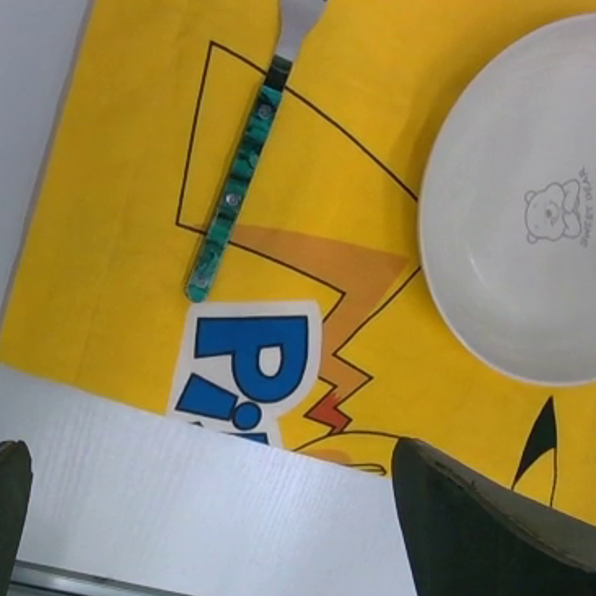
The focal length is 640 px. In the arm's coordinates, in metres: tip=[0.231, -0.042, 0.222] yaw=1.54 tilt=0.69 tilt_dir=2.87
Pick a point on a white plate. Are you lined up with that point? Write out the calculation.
White plate: pixel (567, 214)
Where the gripper would land if lowered straight down: (141, 331)
Offset right in the image ≈ 0.249 m
Offset up in the image ≈ 0.064 m
Image right, in the arm's axes = (cos(yaw), sin(yaw)) = (cos(1.54), sin(1.54)) = (0.031, 1.000)
Image up, in the arm's axes = (-sin(yaw), cos(yaw)) = (-1.000, 0.031)
Move = offset right × image right + offset up × image up = 0.249 × (0.031, 1.000) + 0.064 × (-1.000, 0.031) = (-0.056, 0.251) m
New position = tip + move = (0.231, -0.042) + (-0.056, 0.251) = (0.175, 0.209) m
Distance to move = √((-0.056)² + 0.251²) = 0.257 m
Lined up (within 0.02 m)? 0.257 ≥ 0.02, so no
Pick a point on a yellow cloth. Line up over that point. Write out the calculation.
Yellow cloth: pixel (101, 319)
Where the gripper would land if lowered straight down: (141, 331)
Offset right in the image ≈ -0.021 m
Offset up in the image ≈ 0.007 m
Image right, in the arm's axes = (cos(yaw), sin(yaw)) = (cos(1.54), sin(1.54)) = (0.031, 1.000)
Image up, in the arm's axes = (-sin(yaw), cos(yaw)) = (-1.000, 0.031)
Move = offset right × image right + offset up × image up = -0.021 × (0.031, 1.000) + 0.007 × (-1.000, 0.031) = (-0.008, -0.021) m
New position = tip + move = (0.231, -0.042) + (-0.008, -0.021) = (0.223, -0.063) m
Distance to move = √((-0.008)² + (-0.021)²) = 0.022 m
Lined up already (within 0.02 m)? 0.022 ≥ 0.02, so no
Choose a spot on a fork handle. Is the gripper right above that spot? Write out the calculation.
Fork handle: pixel (267, 101)
Where the gripper would land if lowered straight down: (141, 331)
Offset right in the image ≈ 0.066 m
Offset up in the image ≈ 0.118 m
Image right, in the arm's axes = (cos(yaw), sin(yaw)) = (cos(1.54), sin(1.54)) = (0.031, 1.000)
Image up, in the arm's axes = (-sin(yaw), cos(yaw)) = (-1.000, 0.031)
Move = offset right × image right + offset up × image up = 0.066 × (0.031, 1.000) + 0.118 × (-1.000, 0.031) = (-0.116, 0.070) m
New position = tip + move = (0.231, -0.042) + (-0.116, 0.070) = (0.115, 0.028) m
Distance to move = √((-0.116)² + 0.070²) = 0.135 m
Lined up (within 0.02 m)? 0.135 ≥ 0.02, so no
